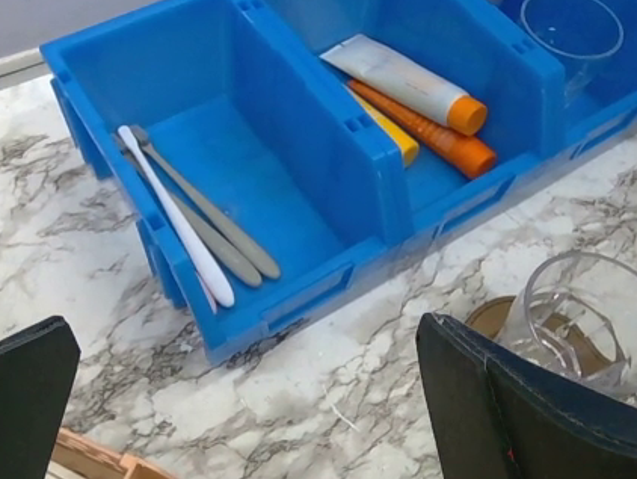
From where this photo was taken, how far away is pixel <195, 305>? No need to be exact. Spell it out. thirty-four centimetres
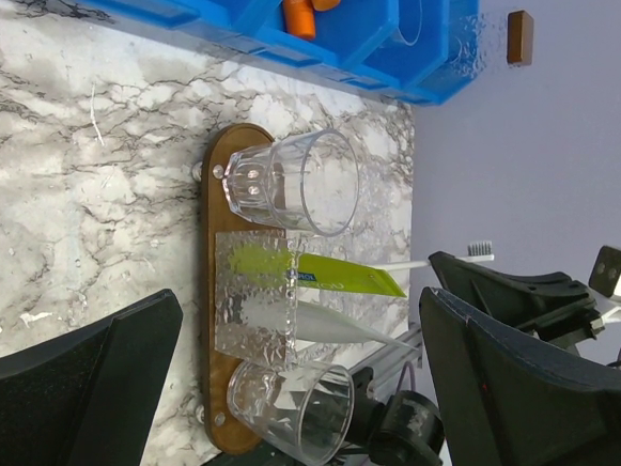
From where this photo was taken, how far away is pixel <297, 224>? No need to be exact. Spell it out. thirty-two centimetres
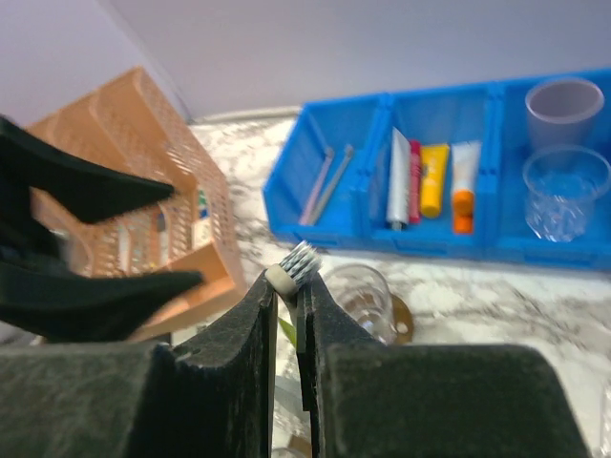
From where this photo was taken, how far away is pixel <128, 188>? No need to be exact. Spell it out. twenty-seven centimetres
